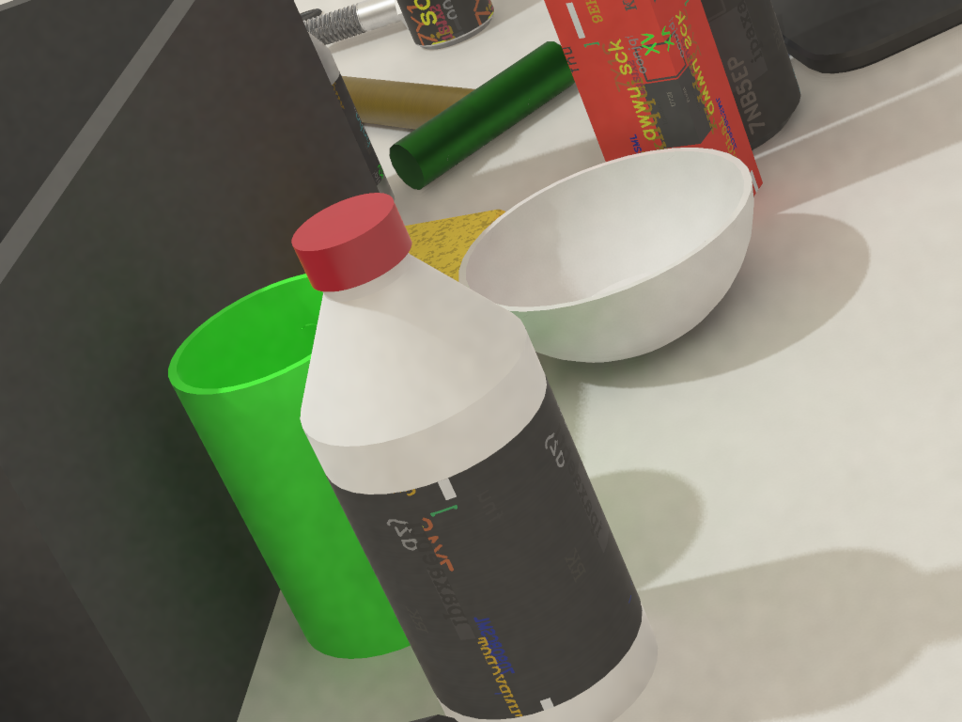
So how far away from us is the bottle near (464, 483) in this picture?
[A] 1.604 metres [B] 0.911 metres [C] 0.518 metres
C
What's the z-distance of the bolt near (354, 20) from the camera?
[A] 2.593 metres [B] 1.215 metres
B
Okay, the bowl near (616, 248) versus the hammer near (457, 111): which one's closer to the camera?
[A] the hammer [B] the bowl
B
